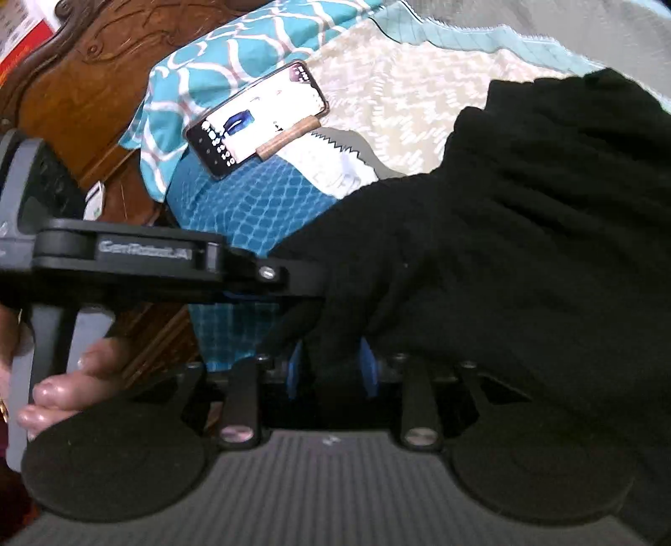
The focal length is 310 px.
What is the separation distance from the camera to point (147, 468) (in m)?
0.043

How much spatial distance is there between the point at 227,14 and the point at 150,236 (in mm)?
849

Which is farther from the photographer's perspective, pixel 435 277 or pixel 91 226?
pixel 435 277

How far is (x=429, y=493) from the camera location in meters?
0.041

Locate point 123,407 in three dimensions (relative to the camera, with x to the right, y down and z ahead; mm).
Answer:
(-50, 32, 60)

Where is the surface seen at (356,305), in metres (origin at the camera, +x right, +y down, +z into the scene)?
(0.012, 0.013, 0.148)

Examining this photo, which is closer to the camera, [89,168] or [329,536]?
[329,536]

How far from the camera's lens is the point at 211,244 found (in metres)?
0.112

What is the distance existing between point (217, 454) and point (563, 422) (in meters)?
0.075

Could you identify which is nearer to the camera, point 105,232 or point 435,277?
point 105,232

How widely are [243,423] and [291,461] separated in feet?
0.052

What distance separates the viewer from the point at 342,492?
0.043 metres

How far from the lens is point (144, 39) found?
0.531 m

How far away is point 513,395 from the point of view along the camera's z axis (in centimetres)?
7.3

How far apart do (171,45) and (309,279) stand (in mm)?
822

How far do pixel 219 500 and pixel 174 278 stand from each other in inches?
3.19

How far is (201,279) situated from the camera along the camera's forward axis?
107mm

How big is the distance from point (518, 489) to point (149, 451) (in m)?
0.067

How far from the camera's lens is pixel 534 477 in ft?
0.129

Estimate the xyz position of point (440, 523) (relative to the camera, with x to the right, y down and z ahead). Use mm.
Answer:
(16, 37, 34)

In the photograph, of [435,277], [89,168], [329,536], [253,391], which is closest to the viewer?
[329,536]

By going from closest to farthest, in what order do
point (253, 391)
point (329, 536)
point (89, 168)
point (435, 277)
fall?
point (329, 536)
point (253, 391)
point (435, 277)
point (89, 168)

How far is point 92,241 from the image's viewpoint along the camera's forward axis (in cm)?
8.8
